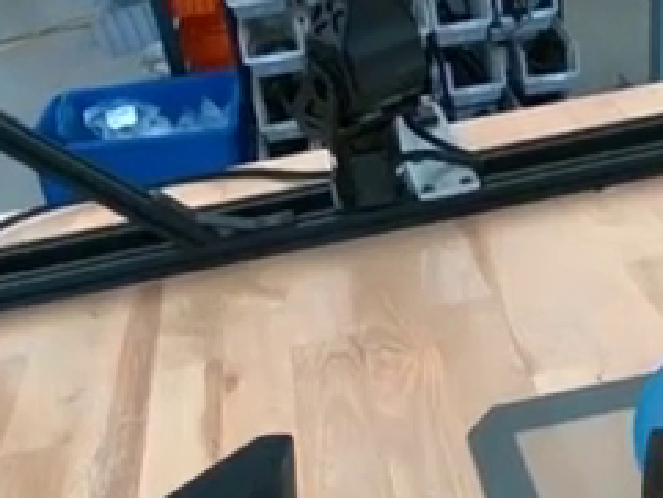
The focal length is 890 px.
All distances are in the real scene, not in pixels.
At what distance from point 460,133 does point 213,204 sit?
24.0 centimetres

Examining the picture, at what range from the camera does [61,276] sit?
2.311 feet

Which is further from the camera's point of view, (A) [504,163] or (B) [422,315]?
(A) [504,163]

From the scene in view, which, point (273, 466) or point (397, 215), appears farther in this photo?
point (397, 215)

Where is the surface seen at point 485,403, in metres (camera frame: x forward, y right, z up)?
(0.507, 0.090, -0.090)

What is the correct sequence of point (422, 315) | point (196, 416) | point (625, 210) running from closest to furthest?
point (196, 416) → point (422, 315) → point (625, 210)

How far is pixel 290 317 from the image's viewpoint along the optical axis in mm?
624

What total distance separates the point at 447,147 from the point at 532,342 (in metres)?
0.234

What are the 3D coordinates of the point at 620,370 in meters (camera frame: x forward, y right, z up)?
(0.510, 0.171, -0.072)

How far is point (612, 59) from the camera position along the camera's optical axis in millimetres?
3263

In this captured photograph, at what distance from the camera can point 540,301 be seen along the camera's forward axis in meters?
0.587

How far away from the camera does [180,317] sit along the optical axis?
0.651m

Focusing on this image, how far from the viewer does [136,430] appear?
0.548 m

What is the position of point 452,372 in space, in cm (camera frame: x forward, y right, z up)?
(53.8, 7.5, -7.6)

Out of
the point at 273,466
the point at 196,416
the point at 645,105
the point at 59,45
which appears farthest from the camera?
the point at 59,45

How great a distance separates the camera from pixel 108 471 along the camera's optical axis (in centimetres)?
51.7

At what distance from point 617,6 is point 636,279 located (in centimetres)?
351.1

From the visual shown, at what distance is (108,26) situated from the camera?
280.8 centimetres

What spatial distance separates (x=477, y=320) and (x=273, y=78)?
1.899 meters

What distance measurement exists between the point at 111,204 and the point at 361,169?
0.191m

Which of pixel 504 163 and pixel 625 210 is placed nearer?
pixel 625 210

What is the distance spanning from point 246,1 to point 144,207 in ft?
5.642

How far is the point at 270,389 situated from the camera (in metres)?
0.559
